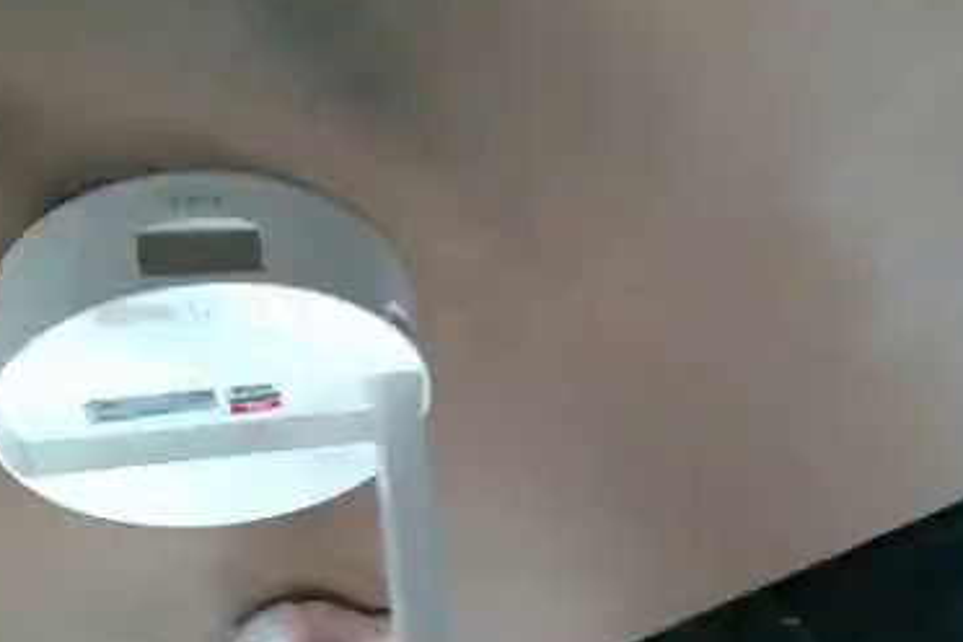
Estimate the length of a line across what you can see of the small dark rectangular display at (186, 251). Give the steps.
True size ≈ 2.7 cm
Opposite edges: (138, 254), (259, 248)
Size in pixels = √((259 - 138)² + (254 - 248)²) = 121 px
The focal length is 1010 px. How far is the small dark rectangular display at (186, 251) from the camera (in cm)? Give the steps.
Depth = focal length × true size / size in pixels = 1010 × 2.7 / 121 = 22.5 cm
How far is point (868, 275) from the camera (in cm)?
35.1
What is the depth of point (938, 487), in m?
0.545
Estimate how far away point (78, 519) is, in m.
0.367
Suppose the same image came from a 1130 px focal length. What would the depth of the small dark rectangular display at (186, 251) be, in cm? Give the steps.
Depth = focal length × true size / size in pixels = 1130 × 2.7 / 121 = 25.2 cm
